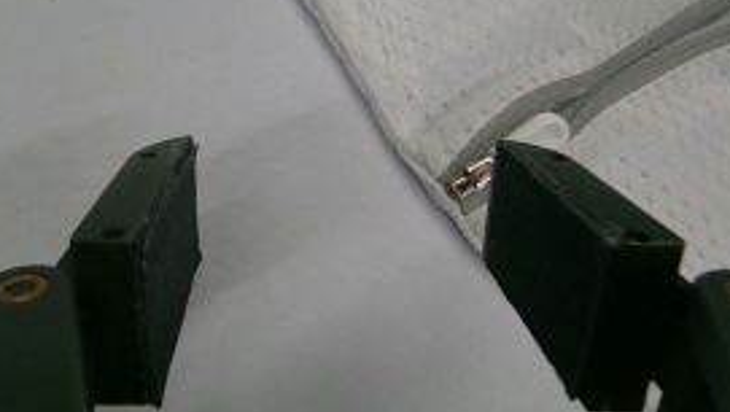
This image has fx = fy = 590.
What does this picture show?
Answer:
Two black gripper fingers are seen over a plain pale surface, with a dimpled whitish fabric item that has a grey zipper at the upper right.
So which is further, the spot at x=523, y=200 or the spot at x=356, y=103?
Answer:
The spot at x=356, y=103
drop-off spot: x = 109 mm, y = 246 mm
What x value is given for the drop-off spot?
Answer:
The x value given for the drop-off spot is 109 mm.
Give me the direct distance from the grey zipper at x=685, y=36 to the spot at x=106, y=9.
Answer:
18 centimeters
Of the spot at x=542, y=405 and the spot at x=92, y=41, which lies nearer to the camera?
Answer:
The spot at x=92, y=41
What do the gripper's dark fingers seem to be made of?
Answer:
They seem to be made of hard black plastic.
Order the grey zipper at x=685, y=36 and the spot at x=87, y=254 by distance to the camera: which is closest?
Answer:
The spot at x=87, y=254
